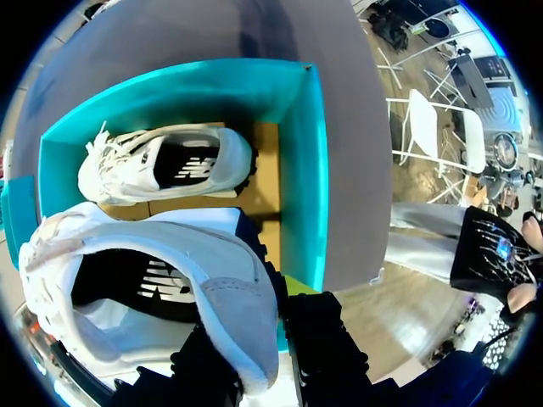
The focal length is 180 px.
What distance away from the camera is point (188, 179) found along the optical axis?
0.641 feet

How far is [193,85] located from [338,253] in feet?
1.089

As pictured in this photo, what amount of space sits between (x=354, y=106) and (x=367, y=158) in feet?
0.334

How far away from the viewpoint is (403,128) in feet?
3.611

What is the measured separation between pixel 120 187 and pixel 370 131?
1.284 ft

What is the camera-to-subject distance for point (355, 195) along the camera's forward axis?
11.57 inches

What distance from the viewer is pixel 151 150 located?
13.7 centimetres

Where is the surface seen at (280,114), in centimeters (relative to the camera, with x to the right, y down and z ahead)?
(1.3, -12.2, 21.1)

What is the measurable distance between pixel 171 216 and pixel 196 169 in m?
0.100

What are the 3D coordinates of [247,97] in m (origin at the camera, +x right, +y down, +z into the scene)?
(-0.024, -0.117, 0.163)

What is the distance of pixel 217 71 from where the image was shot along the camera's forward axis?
0.366ft

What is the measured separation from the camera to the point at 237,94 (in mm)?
156

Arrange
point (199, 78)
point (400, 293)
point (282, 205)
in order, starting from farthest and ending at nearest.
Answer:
1. point (400, 293)
2. point (282, 205)
3. point (199, 78)

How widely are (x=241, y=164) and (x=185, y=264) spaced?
0.334 feet

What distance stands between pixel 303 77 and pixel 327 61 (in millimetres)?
214

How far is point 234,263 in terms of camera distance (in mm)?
83

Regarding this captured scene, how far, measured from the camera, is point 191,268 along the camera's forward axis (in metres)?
0.068

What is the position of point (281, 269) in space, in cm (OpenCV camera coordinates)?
(1.8, 10.3, 28.7)

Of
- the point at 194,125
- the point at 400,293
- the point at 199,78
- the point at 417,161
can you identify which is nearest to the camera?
the point at 199,78

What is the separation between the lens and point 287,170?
22.0 centimetres

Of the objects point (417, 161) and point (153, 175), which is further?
point (417, 161)

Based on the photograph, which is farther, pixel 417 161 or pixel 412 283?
pixel 412 283

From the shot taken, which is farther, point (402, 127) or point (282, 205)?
point (402, 127)
